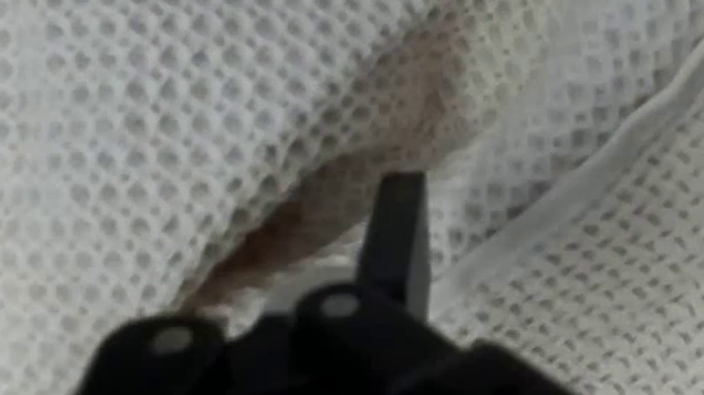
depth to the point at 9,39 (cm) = 19
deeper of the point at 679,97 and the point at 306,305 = point at 679,97
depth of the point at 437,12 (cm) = 19
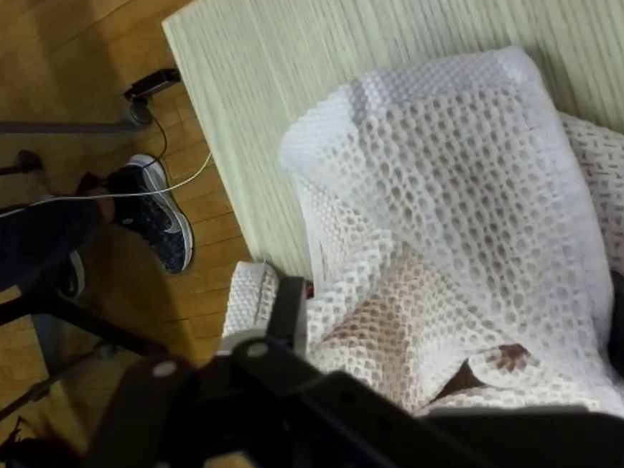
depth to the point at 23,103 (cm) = 160
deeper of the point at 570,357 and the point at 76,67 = point at 76,67
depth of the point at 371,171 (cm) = 17
